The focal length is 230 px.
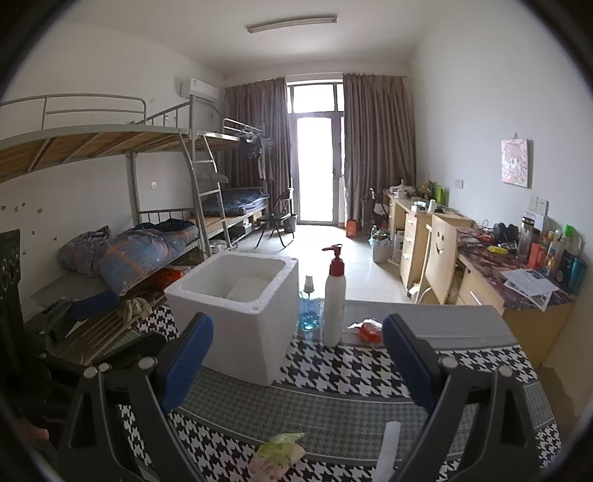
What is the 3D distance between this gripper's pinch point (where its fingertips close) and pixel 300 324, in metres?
0.36

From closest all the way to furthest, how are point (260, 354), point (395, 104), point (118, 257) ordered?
point (260, 354), point (118, 257), point (395, 104)

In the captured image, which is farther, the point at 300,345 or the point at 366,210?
the point at 366,210

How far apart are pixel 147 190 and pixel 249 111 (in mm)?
2276

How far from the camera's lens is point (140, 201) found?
2220 millimetres

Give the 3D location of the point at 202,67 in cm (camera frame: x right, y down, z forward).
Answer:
(-159.6, -313.0, 263.6)

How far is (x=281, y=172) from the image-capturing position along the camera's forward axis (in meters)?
3.65

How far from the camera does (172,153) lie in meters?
2.63

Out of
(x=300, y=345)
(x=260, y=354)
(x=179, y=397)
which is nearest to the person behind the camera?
(x=179, y=397)

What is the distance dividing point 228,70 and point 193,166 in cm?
292.2

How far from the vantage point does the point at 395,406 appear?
26.7 cm

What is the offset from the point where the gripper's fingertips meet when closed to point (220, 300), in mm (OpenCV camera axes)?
(-103, 27, 157)

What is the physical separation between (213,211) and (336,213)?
2.07 metres

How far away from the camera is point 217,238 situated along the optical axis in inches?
107.00

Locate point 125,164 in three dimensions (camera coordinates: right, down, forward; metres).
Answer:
(-1.941, -0.997, 1.879)

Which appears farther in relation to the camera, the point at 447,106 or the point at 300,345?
the point at 447,106

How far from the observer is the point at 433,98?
6.358ft

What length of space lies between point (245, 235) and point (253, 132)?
62.45 inches

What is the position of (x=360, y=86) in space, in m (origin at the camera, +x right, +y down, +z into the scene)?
(1.035, -2.701, 2.869)

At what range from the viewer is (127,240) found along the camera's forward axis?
1189mm

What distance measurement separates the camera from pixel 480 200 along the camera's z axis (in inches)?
52.89

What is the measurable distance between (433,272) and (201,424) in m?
1.29

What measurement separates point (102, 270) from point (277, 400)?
140.2cm

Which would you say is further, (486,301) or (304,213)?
(304,213)

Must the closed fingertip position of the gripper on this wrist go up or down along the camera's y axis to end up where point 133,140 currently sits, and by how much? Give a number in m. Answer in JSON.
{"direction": "up", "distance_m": 0.991}

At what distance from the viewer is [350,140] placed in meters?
3.26

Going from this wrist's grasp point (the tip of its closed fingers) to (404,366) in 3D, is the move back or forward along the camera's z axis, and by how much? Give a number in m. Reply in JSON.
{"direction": "back", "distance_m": 0.050}
